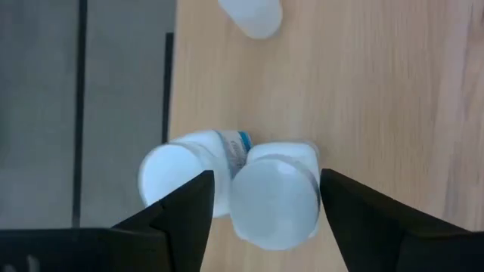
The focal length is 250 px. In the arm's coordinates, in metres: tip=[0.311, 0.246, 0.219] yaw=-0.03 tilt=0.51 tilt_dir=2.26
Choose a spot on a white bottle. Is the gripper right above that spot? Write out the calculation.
White bottle: at (274, 198)
Going straight down, the gripper lands at: (267, 181)
Gap right in the picture: about 0.006 m
Gap up in the picture: about -0.005 m
Picture right, in the arm's axes = (cos(yaw), sin(yaw)) = (cos(-0.03), sin(-0.03)) = (1.000, -0.030)
Picture up, in the arm's axes = (-sin(yaw), cos(yaw)) = (0.030, 1.000)
Move = gap right * picture right + gap up * picture up = 0.006 * (1.000, -0.030) + (-0.005) * (0.030, 1.000) = (0.006, -0.005) m
New position = tip + move = (0.311, 0.246) + (0.006, -0.005) = (0.317, 0.241) m
Distance to move = sqrt(0.006^2 + (-0.005)^2) = 0.008 m
Lined up (within 0.02 m)? 0.008 < 0.02, so yes
